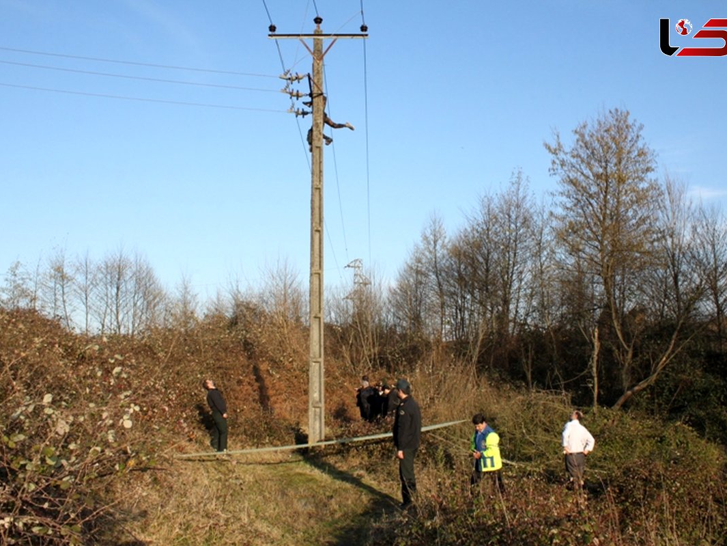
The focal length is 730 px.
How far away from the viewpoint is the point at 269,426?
18.8 m

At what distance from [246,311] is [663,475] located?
75.9 ft

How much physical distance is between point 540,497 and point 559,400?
10396 millimetres

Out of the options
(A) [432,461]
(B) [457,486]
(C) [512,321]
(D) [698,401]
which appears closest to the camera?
(B) [457,486]

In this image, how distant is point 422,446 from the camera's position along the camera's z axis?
52.5 feet

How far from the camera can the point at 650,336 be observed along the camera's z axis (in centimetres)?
2733

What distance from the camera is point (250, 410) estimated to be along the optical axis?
2055cm

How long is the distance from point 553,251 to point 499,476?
22.9 m

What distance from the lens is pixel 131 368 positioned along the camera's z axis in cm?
1755

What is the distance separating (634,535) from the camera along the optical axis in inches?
296

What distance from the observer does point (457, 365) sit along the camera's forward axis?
2189cm

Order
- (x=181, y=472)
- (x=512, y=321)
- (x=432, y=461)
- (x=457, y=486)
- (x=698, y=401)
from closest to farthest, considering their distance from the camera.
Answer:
(x=457, y=486), (x=181, y=472), (x=432, y=461), (x=698, y=401), (x=512, y=321)

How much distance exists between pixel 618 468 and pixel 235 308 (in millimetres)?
23164

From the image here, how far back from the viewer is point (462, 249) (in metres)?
37.8

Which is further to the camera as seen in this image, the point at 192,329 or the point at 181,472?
the point at 192,329

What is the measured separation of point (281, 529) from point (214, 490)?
1.22 metres

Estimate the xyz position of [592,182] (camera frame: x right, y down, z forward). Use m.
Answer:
(8.36, -3.31, 26.43)

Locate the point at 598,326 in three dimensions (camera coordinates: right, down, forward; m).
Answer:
(9.37, 2.15, 28.92)

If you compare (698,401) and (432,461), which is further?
(698,401)

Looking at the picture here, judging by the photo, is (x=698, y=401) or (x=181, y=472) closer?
(x=181, y=472)

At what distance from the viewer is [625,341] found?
28.0 meters

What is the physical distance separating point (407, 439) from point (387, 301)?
2807 centimetres

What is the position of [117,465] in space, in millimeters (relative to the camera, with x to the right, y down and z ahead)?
(-2398, 1878, 7078)
